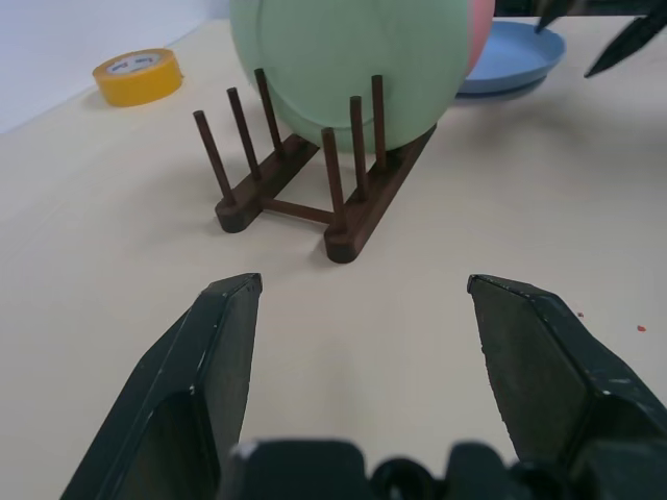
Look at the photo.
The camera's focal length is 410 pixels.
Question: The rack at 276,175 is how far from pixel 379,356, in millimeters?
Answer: Around 170 mm

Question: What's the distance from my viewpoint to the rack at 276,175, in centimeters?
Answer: Around 31.7 cm

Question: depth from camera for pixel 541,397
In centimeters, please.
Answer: Around 7.1 cm

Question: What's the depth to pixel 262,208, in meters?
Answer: Around 0.305 m

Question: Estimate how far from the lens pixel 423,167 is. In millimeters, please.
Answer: Around 326 mm

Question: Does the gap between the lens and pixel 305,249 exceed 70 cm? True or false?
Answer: False

